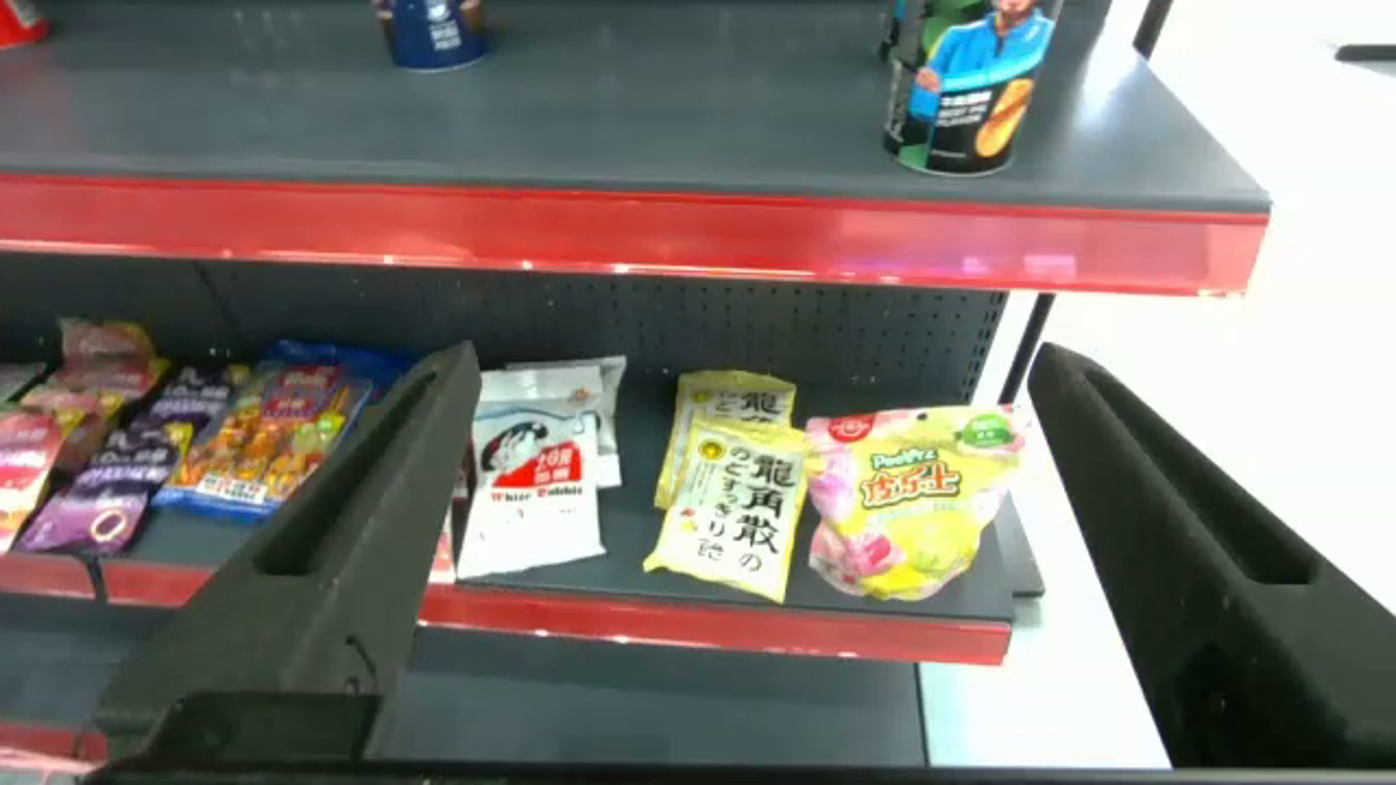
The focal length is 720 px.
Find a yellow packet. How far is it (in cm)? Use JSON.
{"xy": [738, 485], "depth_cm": 70.8}
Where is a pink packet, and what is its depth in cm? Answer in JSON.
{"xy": [906, 502], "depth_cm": 58.2}
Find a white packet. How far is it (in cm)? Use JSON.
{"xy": [535, 472], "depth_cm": 70.3}
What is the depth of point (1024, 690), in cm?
120.6
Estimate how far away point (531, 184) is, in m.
0.346
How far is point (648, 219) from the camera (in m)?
0.345
